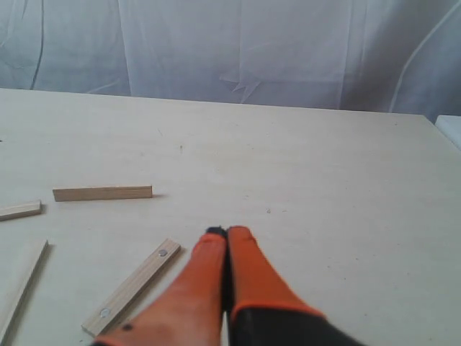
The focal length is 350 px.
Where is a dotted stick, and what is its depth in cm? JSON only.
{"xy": [131, 287], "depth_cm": 31.7}
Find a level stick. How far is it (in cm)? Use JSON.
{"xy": [103, 192], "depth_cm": 41.9}
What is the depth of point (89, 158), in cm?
49.4
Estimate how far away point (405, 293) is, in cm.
33.1
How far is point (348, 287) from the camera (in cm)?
33.2
